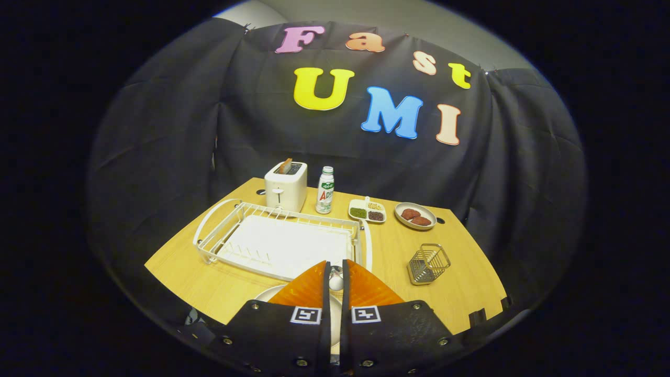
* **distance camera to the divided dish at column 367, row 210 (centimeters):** 70
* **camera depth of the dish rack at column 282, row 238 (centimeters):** 47
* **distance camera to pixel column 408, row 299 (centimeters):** 32
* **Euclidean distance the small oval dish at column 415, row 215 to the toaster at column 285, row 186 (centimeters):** 55
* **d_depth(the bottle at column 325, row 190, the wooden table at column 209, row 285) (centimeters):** 32
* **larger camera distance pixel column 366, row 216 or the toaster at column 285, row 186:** pixel column 366, row 216
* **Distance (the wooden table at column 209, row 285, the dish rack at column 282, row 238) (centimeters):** 27
